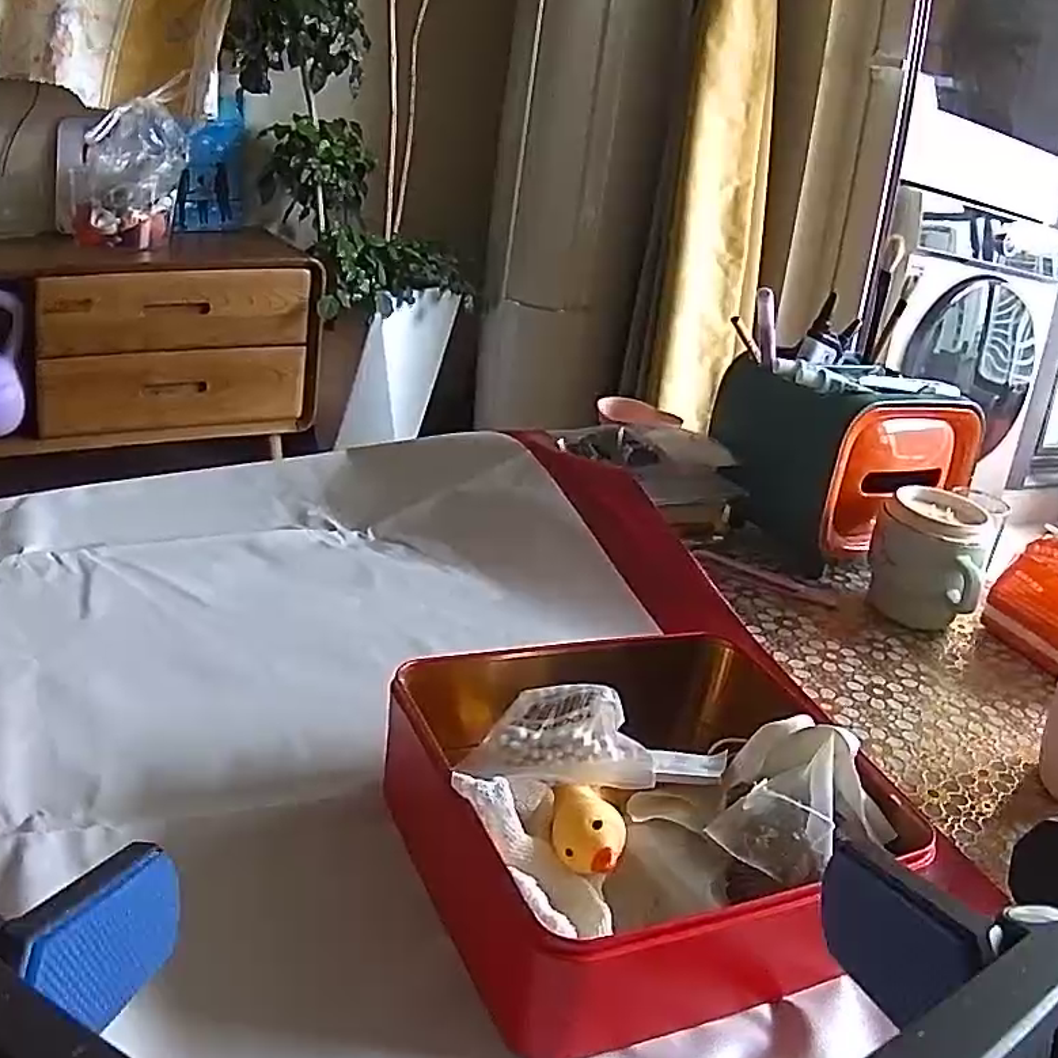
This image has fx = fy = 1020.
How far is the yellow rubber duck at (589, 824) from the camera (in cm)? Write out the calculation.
Physical span ~ 3.3 cm
Edge pixels: (584, 875), (593, 787)
Span in pixels = sqrt((593 - 584)**2 + (875 - 787)**2) = 88 px
Distance from the camera = focal length * physical span / span in pixels = 1020 * 3.3 / 88 = 38.2 cm
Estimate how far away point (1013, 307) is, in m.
2.04
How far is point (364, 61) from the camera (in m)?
1.70
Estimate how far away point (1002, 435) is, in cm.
215.4
